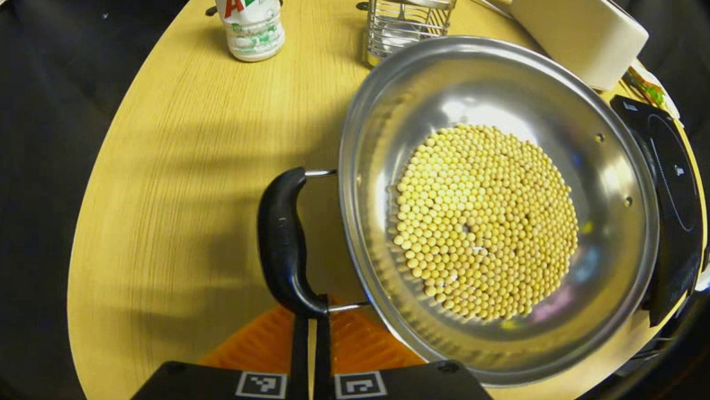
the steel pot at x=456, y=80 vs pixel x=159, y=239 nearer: Pixel x=159, y=239
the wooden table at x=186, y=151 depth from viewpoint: 208 mm
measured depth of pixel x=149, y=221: 181 mm
